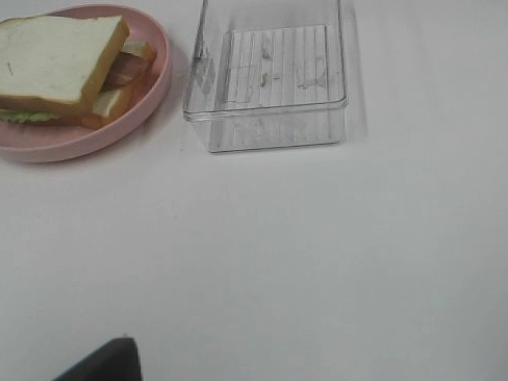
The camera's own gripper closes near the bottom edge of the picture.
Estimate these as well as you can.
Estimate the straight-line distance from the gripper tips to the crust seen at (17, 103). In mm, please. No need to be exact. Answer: 440
